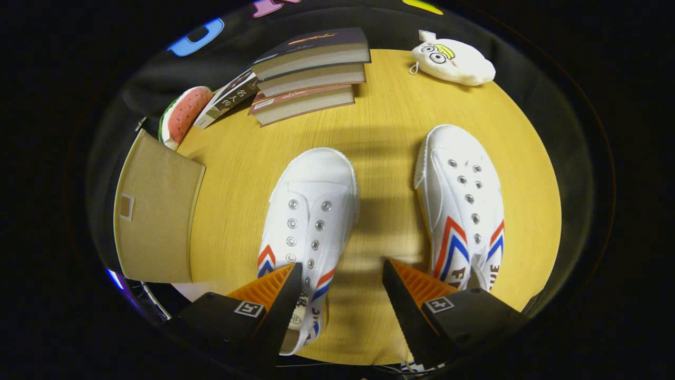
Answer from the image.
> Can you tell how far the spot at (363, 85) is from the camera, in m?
0.255 metres
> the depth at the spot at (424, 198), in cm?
14.5 centimetres
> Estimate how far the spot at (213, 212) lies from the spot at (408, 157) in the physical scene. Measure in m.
0.317 metres
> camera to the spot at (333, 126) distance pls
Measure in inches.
9.1 inches
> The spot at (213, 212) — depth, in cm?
23.6 centimetres
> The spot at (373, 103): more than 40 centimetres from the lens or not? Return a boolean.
false
